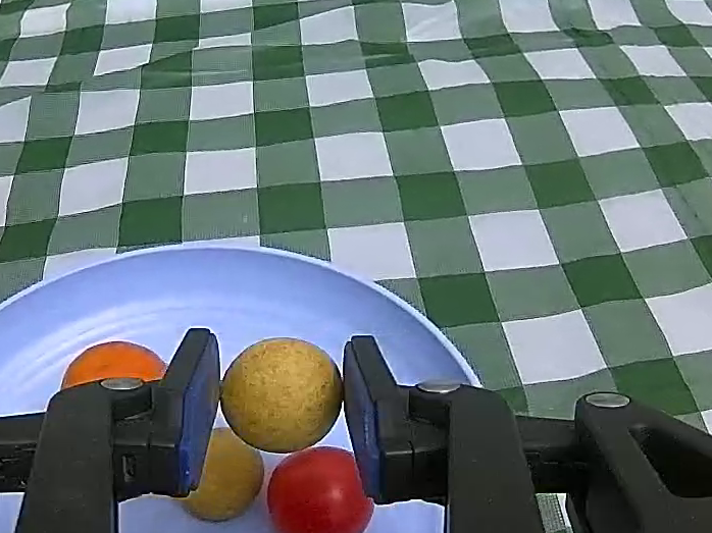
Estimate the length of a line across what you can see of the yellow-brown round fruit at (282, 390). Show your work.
Actual span ≈ 2.0 cm
Opposite edges: (282, 337), (282, 452)
Span in the image = 452 - 337 = 115 px
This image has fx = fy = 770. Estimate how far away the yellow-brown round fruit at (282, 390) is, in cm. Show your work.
Distance = focal length * actual span / span in the image = 770 * 2.0 / 115 = 13.4 cm
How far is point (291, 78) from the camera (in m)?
0.412
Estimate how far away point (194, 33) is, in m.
0.466
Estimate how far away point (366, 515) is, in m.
0.204
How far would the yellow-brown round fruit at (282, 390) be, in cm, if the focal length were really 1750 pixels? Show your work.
Distance = focal length * actual span / span in the image = 1750 * 2.0 / 115 = 30.4 cm
